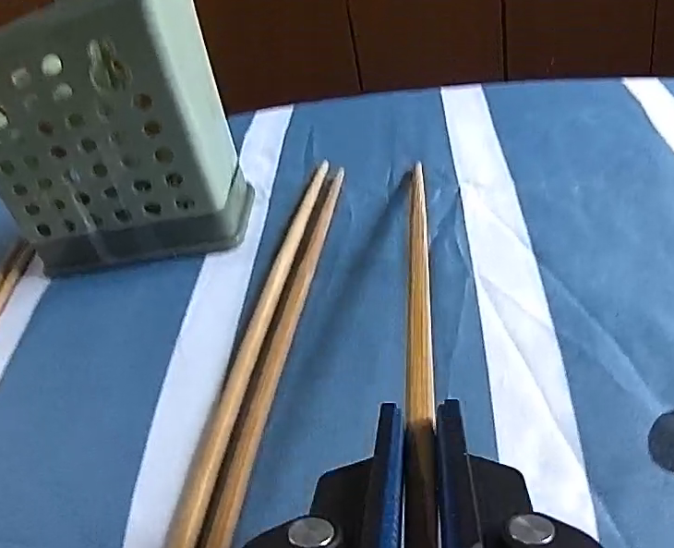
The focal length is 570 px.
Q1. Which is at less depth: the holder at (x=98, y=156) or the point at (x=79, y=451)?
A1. the point at (x=79, y=451)

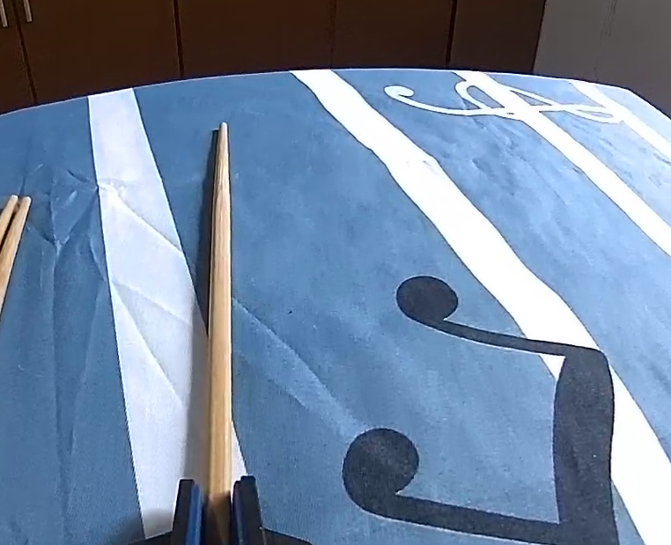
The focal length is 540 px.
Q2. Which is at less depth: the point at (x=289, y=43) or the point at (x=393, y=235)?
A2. the point at (x=393, y=235)

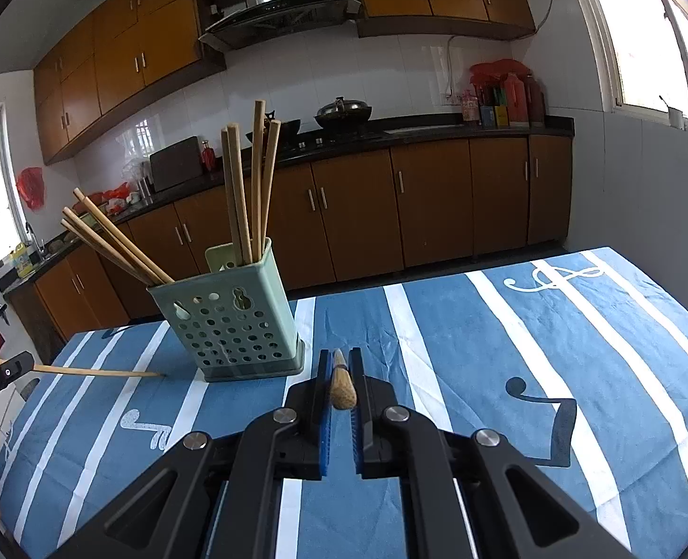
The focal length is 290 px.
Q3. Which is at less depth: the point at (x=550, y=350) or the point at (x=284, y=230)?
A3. the point at (x=550, y=350)

